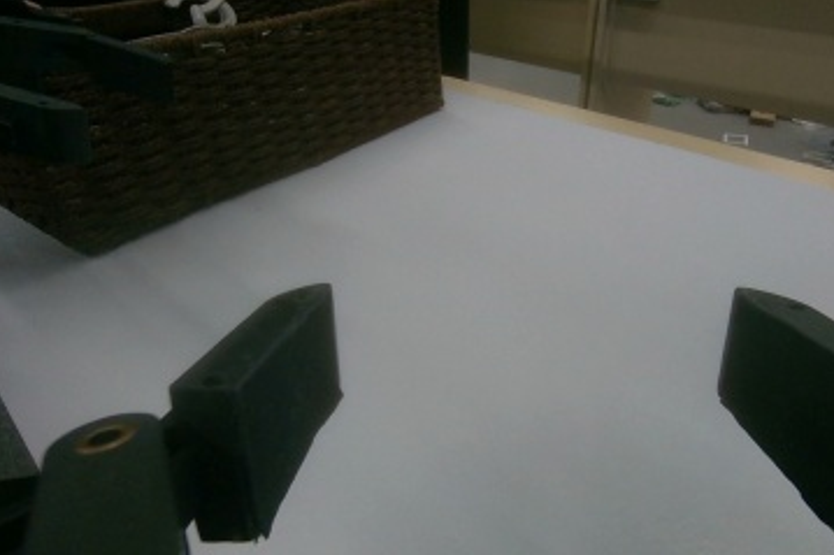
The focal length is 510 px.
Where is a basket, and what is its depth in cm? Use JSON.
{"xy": [300, 82], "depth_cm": 41.5}
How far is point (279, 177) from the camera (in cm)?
43.6
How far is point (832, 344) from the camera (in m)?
0.075
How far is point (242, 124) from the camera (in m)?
0.390
